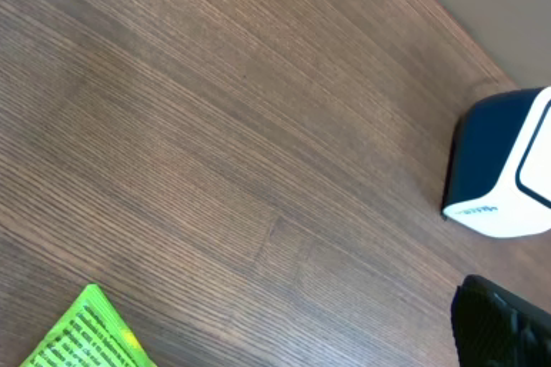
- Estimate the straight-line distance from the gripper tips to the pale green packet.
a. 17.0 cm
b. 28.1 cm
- a. 17.0 cm
